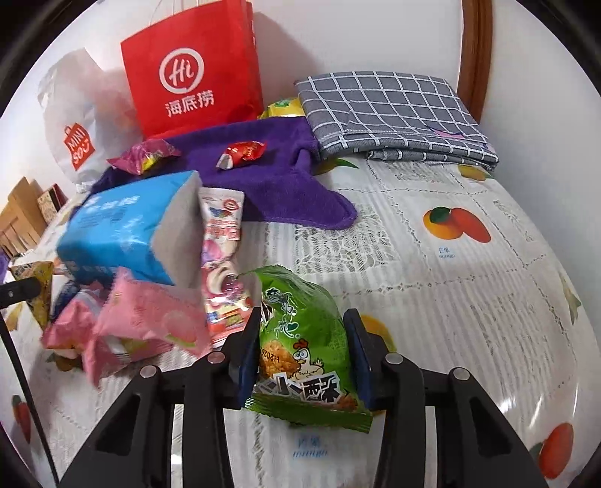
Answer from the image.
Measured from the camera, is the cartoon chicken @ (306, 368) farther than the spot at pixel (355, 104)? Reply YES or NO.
NO
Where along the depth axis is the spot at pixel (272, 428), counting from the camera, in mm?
93 mm
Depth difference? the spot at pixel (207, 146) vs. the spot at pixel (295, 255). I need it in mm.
156 mm
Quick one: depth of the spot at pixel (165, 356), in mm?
120 mm
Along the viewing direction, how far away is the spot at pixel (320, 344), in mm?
83 mm
